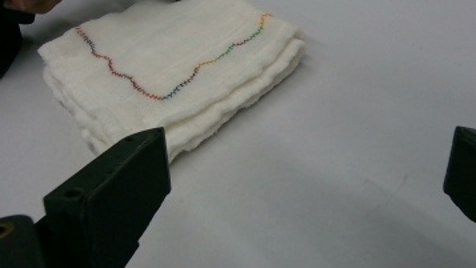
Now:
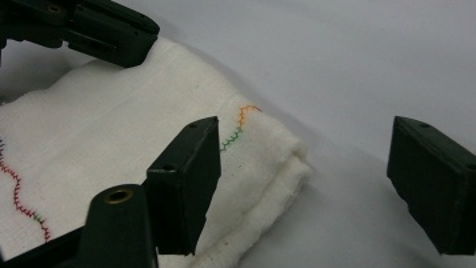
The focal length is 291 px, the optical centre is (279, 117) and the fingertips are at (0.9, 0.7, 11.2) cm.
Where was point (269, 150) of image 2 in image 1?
[280, 34]
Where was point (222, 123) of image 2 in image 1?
[249, 25]
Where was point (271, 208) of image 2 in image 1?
[281, 64]
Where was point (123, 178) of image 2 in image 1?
[184, 53]
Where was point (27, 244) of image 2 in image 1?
[120, 90]
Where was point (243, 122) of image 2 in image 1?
[263, 22]
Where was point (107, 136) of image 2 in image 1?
[168, 36]
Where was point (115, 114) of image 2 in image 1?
[173, 24]
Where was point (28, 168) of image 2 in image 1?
[115, 54]
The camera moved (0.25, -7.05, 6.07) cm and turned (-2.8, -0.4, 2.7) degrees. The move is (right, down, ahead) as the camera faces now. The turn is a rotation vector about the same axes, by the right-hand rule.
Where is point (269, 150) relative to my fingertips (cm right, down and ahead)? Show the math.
In image 1: (280, 34)
Lens distortion: small
Corrected for the turn = (280, 34) rotated by (2.8, 0.4, -2.7) degrees = (278, 18)
Disparity in y = 18 − 150 = -132 px
Pixels from centre = 18 − 117 = -99 px
Depth = (focal length × move down − pixels from centre × move ahead) / disparity = (291 × (-7.05) − (-99) × 6.07) / (-132) = (-2051.55 − (-600.93)) / (-132) = -1450.62 / (-132) = 11.0 cm
Right of the camera = (x − centre x) × depth / focal length = (269 − 279) × 11.0 / 291 = -0.4 cm
Down from the camera = (y − centre y) × depth / focal length = (150 − 117) × 11.0 / 291 = 1.2 cm
From the fingertips = (right, down, depth) − fingertips = (-0.4, 1.2, 11.0) − (0.9, 0.7, 11.2) = (-1.3, 0.5, -0.2) cm
Is that point where the fingertips would close? yes
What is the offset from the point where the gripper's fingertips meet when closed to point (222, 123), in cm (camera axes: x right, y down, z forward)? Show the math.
In image 1: (249, 25)
Lens distortion: small
Corrected for the turn = (249, 25) rotated by (2.8, 0.4, -2.7) degrees = (246, 11)
Disparity in y = 11 − 123 = -112 px
Pixels from centre = 11 − 117 = -106 px
Depth = (focal length × move down − pixels from centre × move ahead) / disparity = (291 × (-7.05) − (-106) × 6.07) / (-112) = (-2051.55 − (-643.42)) / (-112) = -1408.13 / (-112) = 12.6 cm
Right of the camera = (x − centre x) × depth / focal length = (222 − 279) × 12.6 / 291 = -2.5 cm
Down from the camera = (y − centre y) × depth / focal length = (123 − 117) × 12.6 / 291 = 0.3 cm
From the fingertips = (right, down, depth) − fingertips = (-2.5, 0.3, 12.6) − (0.9, 0.7, 11.2) = (-3.4, -0.4, 1.4) cm
Is that point where the fingertips would close? maybe
